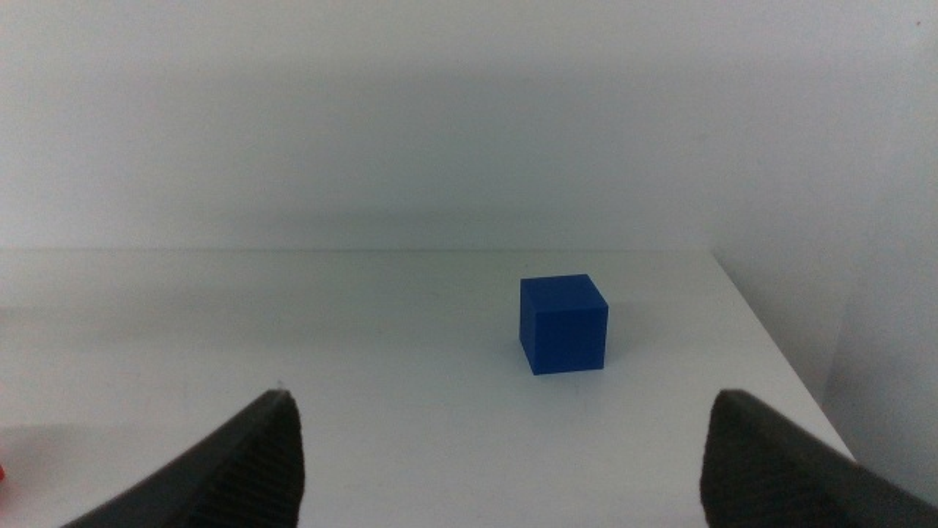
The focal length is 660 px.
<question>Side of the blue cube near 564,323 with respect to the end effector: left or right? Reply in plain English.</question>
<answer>To grasp the blue cube near 564,323, the jaws have to slide right.</answer>
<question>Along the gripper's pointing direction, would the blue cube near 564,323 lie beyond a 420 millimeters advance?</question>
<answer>no</answer>
